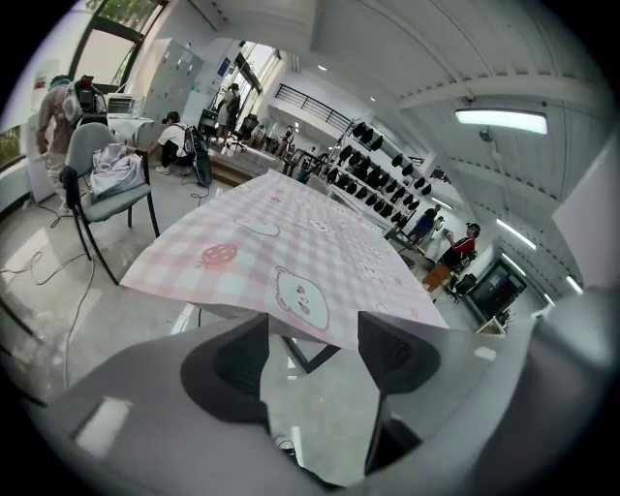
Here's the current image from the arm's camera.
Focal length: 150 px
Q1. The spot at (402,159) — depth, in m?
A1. That's 2.036 metres.

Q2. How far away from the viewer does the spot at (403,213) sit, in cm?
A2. That's 263.7 centimetres.

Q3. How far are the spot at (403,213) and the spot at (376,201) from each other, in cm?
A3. Approximately 77.1 centimetres.

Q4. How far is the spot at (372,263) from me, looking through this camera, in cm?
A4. Its depth is about 41.9 centimetres.

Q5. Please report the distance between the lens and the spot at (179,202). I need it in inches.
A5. That's 48.3 inches.

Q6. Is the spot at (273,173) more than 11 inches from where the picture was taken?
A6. Yep.

